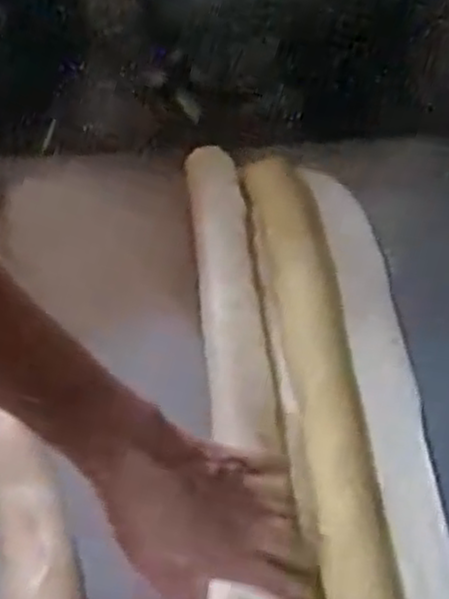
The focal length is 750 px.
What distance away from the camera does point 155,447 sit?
1.428 feet

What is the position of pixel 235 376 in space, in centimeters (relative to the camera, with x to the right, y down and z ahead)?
(0.9, 6.3, 61.5)

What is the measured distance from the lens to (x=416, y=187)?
0.953m

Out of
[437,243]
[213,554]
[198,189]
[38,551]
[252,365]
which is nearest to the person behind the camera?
[213,554]

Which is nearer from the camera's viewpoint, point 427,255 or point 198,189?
point 198,189

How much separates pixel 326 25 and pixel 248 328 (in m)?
0.422

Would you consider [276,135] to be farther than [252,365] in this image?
Yes

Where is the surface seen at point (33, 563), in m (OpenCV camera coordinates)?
(-0.128, 0.178, 0.500)

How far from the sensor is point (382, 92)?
93.3 cm

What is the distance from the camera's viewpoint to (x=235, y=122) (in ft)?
3.210

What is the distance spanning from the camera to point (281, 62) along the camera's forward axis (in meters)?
0.904

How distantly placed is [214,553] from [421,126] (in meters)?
0.669

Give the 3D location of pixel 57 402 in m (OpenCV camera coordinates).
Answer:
(-0.092, 0.057, 0.413)

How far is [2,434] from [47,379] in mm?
163

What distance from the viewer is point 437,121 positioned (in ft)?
3.041

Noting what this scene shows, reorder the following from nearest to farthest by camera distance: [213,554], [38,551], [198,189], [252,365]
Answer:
[213,554]
[38,551]
[252,365]
[198,189]

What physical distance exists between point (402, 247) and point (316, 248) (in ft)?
0.984

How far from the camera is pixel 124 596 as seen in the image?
0.511m

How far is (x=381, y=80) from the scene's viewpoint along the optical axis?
36.07 inches

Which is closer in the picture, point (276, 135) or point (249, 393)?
point (249, 393)

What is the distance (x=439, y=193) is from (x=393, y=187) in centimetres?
5.9

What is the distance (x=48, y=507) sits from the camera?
522mm

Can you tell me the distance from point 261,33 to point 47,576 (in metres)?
0.639
